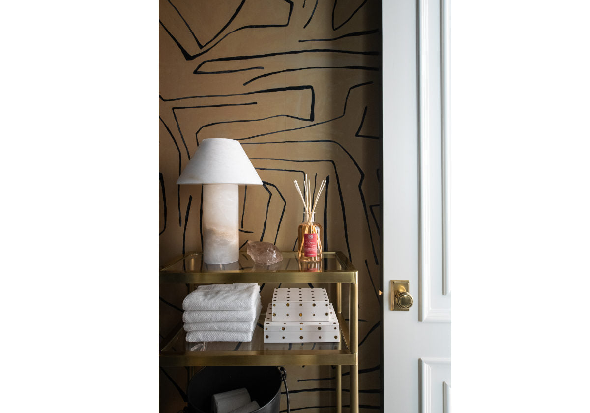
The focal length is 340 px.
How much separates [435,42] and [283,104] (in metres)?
0.53

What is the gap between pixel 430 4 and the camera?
107cm

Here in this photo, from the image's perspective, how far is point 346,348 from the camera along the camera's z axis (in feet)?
3.05

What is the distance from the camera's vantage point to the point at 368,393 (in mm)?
1200

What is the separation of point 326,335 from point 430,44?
0.96m

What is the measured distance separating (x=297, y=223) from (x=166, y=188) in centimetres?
49

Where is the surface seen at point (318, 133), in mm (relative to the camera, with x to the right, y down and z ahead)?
(84, -263, 1203)

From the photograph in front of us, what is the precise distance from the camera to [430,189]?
3.56 feet

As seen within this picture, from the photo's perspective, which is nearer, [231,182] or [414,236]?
[231,182]

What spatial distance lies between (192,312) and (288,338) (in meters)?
0.28

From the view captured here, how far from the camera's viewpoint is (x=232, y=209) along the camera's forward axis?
992 mm

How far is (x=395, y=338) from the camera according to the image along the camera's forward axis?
3.60ft

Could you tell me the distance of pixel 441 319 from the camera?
108 centimetres

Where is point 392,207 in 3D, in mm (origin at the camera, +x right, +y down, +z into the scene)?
(320, 5, 1107)

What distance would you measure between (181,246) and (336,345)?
2.12 feet

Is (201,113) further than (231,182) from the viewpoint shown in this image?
Yes

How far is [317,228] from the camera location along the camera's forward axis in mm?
1041

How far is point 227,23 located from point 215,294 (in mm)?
932

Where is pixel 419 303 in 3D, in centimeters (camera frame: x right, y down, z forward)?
(41, 32, 110)

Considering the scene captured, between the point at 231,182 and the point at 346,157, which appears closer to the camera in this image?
the point at 231,182

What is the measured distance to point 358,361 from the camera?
121 centimetres
